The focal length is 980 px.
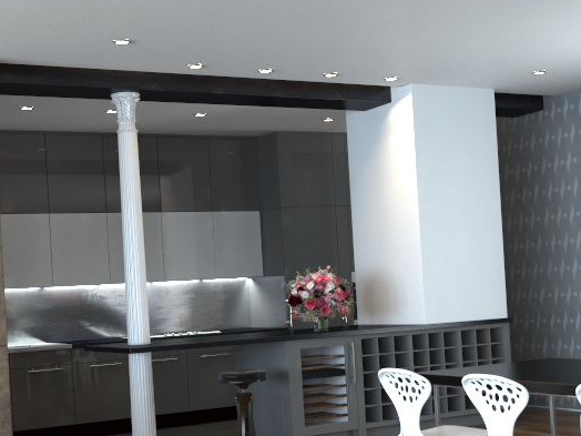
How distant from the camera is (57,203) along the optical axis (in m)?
9.60

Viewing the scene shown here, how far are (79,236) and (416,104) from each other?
3541 mm

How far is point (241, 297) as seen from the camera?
1099 centimetres

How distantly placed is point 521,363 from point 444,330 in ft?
7.13

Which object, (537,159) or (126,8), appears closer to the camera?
(126,8)

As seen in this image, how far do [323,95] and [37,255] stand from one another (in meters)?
3.23

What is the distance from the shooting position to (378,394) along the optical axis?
26.9ft

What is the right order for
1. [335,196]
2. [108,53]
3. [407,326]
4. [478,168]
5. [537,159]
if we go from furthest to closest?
1. [335,196]
2. [537,159]
3. [478,168]
4. [407,326]
5. [108,53]

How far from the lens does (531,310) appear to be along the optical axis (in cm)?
989

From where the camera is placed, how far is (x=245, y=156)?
35.3 feet

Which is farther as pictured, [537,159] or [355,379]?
[537,159]

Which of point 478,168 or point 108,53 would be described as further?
point 478,168

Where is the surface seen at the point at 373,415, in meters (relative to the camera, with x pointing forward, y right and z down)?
(8.27, 0.70, 1.67)

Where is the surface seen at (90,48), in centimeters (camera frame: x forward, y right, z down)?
(667, -135, -114)

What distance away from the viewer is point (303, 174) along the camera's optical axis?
10.6 meters

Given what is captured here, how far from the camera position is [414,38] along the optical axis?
7051mm

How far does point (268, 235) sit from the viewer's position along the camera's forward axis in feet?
35.0

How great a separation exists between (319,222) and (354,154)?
1.53 metres

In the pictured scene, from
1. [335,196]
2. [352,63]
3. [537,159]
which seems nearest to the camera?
[352,63]

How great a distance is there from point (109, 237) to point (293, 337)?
2905 mm

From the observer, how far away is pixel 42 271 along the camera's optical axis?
31.0 ft

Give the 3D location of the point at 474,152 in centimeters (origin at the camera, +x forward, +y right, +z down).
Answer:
(889, 162, -57)

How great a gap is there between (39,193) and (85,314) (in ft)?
4.52
